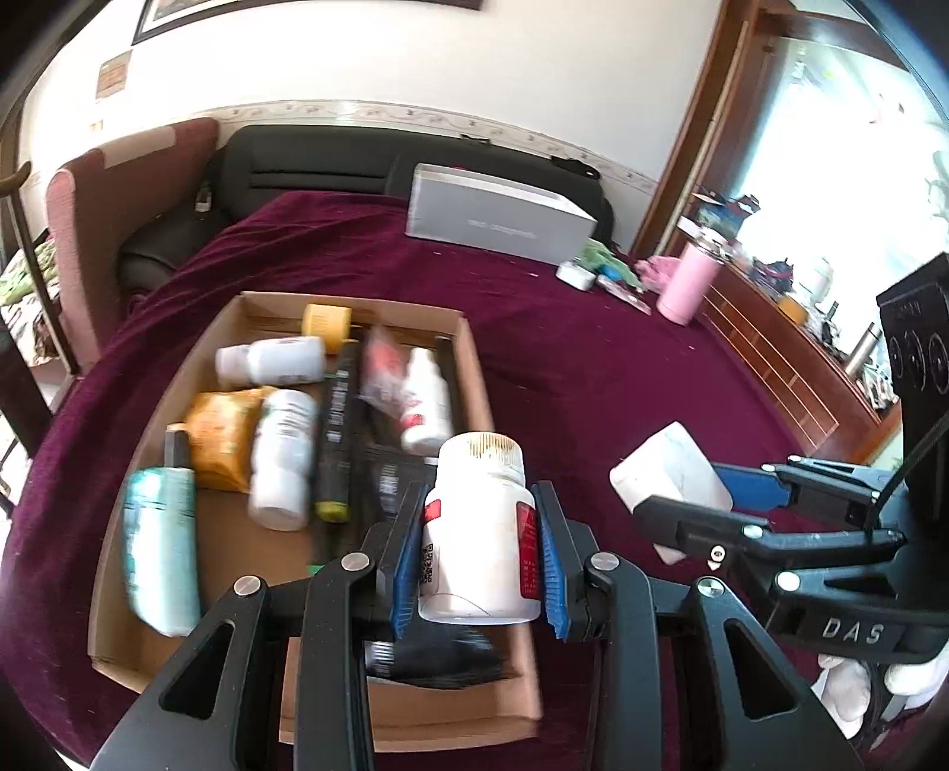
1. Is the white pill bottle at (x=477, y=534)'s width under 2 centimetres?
no
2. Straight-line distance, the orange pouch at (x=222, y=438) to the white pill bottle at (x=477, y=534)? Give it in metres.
Looks like 0.154 metres.
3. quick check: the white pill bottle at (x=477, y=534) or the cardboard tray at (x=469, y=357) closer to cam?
The white pill bottle is the nearer one.
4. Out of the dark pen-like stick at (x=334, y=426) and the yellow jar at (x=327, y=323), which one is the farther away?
I think the yellow jar.
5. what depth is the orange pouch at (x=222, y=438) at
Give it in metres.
It's about 0.161 metres away.
